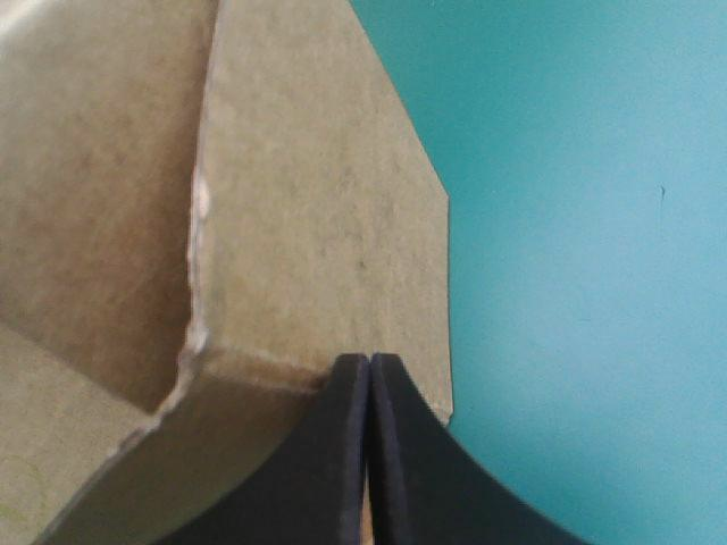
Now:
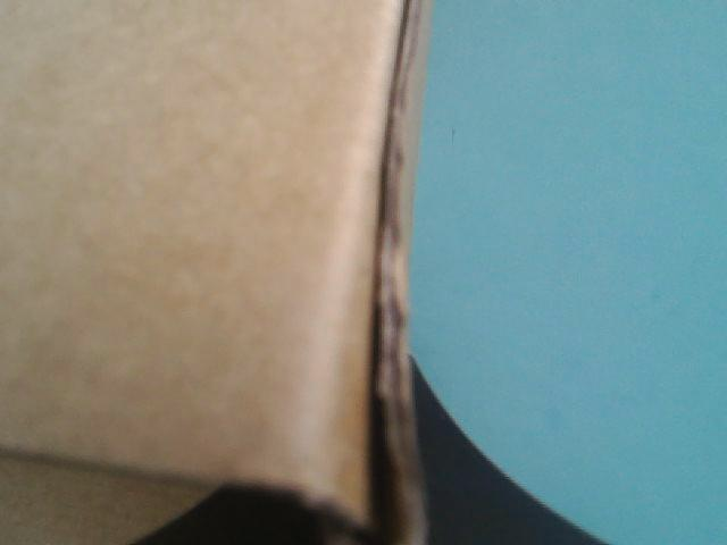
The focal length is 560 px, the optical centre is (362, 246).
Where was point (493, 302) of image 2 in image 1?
[709, 470]
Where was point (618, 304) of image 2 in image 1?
out of view
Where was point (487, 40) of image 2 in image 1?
[702, 53]
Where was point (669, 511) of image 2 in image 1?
out of view
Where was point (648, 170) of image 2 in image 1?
out of view
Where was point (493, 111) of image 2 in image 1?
[712, 155]
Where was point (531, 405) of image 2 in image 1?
out of view
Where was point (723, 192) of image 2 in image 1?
out of view
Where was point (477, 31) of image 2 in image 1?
[685, 41]
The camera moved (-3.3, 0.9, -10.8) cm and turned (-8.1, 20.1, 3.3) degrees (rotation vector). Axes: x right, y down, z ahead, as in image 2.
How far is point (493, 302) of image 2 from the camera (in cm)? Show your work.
Match in image 1: (709, 470)
Lens distortion: small
Corrected for the turn = (709, 470) rotated by (8.1, -20.1, -3.3) degrees = (478, 348)
Disparity in y = 348 − 302 = 46 px
Pixels from centre = 348 − 246 = 102 px
Depth = (focal length × move down − pixels from centre × move ahead) / disparity = (560 × 0.9 − 102 × (-10.8)) / 46 = (504 − (-1101.6)) / 46 = 1605.6 / 46 = 34.9 cm
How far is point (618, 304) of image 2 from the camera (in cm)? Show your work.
Match in image 1: out of view, so can't triangulate
Depth ≈ 35.6 cm
